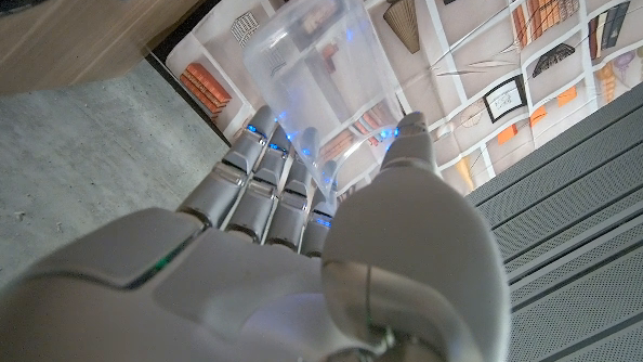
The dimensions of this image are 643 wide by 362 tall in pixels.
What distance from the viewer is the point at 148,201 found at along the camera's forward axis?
506 mm

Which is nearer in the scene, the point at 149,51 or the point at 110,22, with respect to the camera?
the point at 110,22

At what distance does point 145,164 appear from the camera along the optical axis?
55.2 cm

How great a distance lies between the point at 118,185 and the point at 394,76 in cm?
67.3

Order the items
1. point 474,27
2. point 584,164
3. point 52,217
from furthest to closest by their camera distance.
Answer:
point 584,164 → point 474,27 → point 52,217

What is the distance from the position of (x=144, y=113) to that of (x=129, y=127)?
87 mm

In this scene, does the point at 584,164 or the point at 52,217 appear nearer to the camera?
the point at 52,217

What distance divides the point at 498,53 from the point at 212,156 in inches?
35.64

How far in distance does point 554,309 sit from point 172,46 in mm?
1661

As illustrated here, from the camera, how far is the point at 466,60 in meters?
0.66

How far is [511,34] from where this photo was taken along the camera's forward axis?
25.14 inches

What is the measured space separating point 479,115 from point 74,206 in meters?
0.95

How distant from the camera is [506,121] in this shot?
0.74 m

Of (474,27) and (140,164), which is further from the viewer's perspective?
(474,27)

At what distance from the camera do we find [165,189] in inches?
22.16

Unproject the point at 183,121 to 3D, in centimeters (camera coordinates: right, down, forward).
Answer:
(-44.5, -17.5, 78.5)

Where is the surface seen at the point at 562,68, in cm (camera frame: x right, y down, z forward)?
(70.0, -30.0, 69.6)

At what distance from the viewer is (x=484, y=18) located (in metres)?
0.62

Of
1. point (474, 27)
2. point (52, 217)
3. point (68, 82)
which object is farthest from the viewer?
point (474, 27)

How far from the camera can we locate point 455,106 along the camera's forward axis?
2.315 ft

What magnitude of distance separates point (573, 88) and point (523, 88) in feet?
0.56

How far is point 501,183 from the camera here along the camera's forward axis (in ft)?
5.08

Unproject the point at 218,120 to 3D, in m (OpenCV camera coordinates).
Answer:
(-0.261, -0.139, 0.614)
